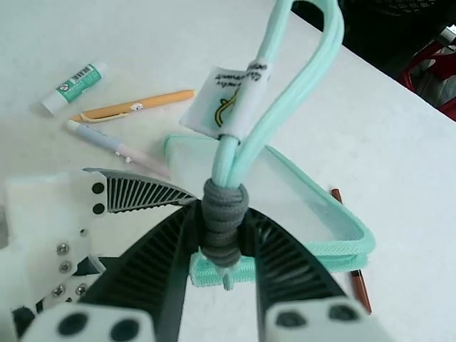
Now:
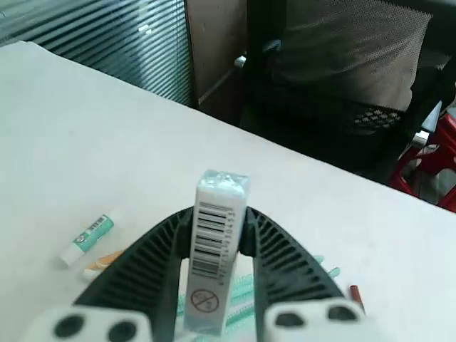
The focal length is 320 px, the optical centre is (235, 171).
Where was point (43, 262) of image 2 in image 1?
[24, 106]
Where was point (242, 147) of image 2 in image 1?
[253, 9]
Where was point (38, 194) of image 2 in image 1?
[14, 28]
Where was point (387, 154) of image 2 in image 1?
[407, 47]
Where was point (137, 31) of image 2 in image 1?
out of view
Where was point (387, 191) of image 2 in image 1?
[399, 87]
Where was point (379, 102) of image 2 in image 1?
out of view
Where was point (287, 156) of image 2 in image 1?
[302, 28]
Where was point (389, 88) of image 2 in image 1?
out of view
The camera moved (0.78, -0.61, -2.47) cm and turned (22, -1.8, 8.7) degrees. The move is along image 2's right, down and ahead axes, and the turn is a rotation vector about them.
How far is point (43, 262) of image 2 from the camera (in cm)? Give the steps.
Match in image 1: (24, 106)
Lens distortion: small
Without the rotation = (24, 106) rotated by (-22, 1.8, -8.7) degrees = (37, 262)
Disparity in x = 37 − 43 = -6 px, too small to triangulate
Depth by eye ≈ 37.8 cm
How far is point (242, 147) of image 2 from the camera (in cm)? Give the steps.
Match in image 1: (253, 9)
Lens distortion: small
Without the rotation = (253, 9) rotated by (-22, 1.8, -8.7) degrees = (247, 142)
Disparity in x = 247 − 242 = 5 px, too small to triangulate
Depth by eye ≈ 55.1 cm
